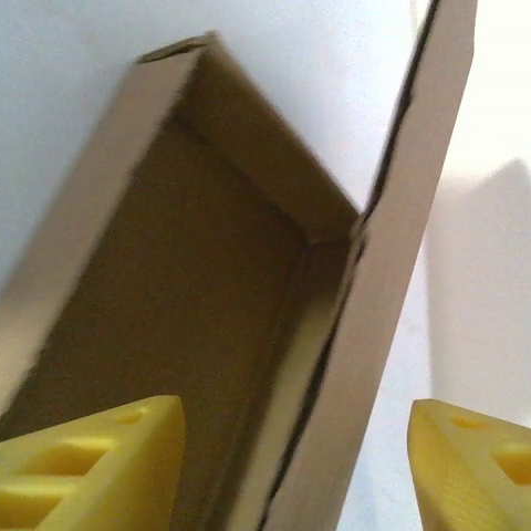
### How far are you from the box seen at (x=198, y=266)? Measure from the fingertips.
Around 15.0 cm

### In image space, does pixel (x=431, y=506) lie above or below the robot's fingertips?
Below

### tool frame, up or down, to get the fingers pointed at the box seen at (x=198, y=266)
Down

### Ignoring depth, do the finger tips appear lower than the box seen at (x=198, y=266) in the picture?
Yes

